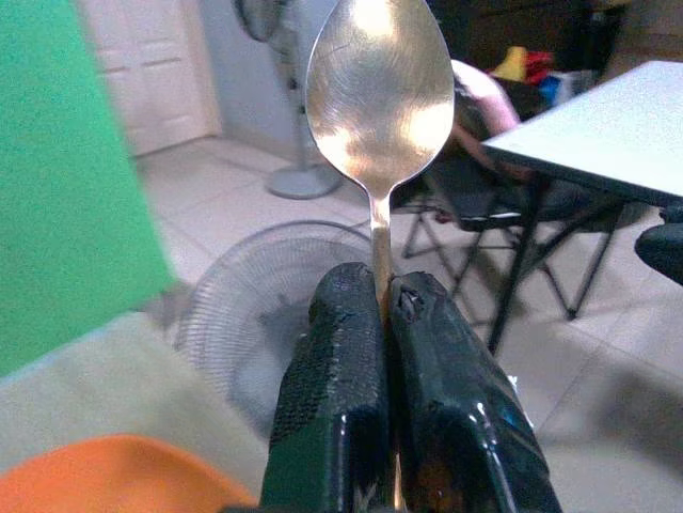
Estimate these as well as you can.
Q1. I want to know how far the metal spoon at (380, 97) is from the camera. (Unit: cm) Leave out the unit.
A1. 11.1

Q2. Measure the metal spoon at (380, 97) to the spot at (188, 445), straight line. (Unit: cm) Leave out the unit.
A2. 23.3

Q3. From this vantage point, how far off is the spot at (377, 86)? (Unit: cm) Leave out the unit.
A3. 11.1

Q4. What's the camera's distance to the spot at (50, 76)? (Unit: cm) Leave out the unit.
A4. 24.0

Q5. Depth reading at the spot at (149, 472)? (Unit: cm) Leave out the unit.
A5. 22.7

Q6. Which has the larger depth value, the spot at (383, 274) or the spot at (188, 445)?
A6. spot at (188, 445)

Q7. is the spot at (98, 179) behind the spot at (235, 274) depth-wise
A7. No

